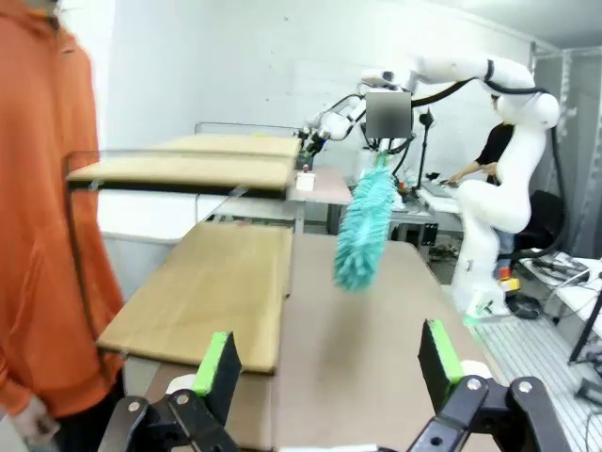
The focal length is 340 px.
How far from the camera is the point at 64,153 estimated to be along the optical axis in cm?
44.3

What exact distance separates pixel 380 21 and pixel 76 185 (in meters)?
3.656

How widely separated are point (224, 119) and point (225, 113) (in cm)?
6.1

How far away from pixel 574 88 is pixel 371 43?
214.5 centimetres

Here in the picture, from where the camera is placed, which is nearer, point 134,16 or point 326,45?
point 134,16

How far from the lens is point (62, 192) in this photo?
0.441 m

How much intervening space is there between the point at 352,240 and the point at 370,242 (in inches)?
0.94

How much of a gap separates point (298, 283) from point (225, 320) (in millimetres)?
430

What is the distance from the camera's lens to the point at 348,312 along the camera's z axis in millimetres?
708

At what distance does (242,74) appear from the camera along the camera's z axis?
316.2cm

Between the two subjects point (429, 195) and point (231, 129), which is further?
point (231, 129)

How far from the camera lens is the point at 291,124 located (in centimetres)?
337.5

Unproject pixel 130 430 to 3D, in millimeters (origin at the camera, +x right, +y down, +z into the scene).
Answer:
(-50, 53, 76)

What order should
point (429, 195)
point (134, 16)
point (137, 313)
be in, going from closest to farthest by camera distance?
point (137, 313) < point (134, 16) < point (429, 195)

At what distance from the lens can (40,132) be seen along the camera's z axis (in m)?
0.368

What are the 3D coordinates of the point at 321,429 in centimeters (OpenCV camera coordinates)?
(1.8, 25.9, 42.3)

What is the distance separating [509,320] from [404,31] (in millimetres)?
3235

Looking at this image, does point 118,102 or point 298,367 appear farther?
point 118,102

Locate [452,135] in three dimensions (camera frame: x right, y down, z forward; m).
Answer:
(1.591, -1.187, 3.383)

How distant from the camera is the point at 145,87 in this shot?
6.404 ft

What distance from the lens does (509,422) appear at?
81mm

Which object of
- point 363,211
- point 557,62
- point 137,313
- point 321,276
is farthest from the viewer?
point 557,62

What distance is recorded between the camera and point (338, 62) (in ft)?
10.305
